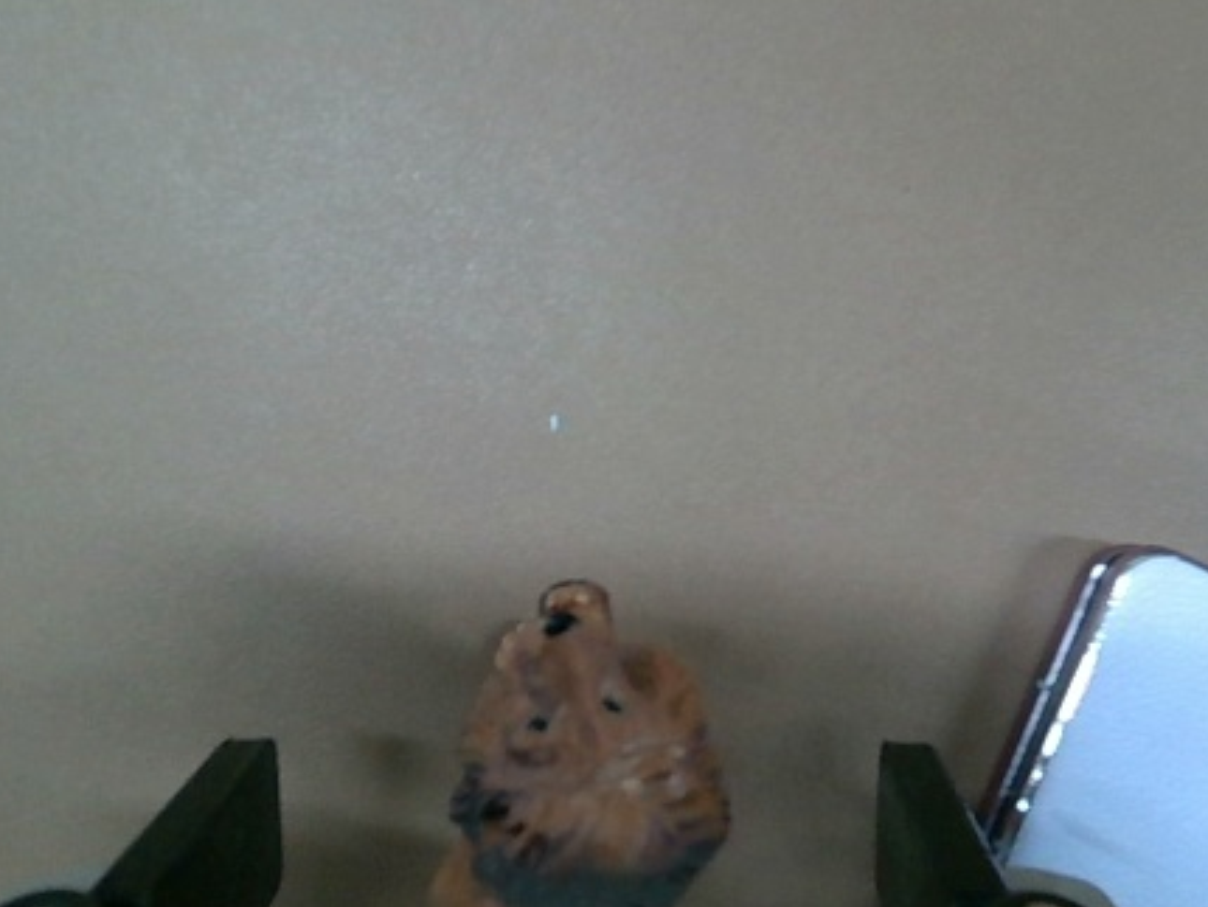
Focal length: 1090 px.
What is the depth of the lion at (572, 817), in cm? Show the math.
Physical size ≈ 3.1 cm
Opposite edges: (452, 790), (718, 851)
Size in pixels = sqrt((718 - 452)^2 + (851 - 790)^2) = 273 px
Distance from the camera = focal length * physical size / size in pixels = 1090 * 3.1 / 273 = 12.4 cm
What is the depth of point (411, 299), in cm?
18.8
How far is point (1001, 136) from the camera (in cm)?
19.6
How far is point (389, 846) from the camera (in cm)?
18.3
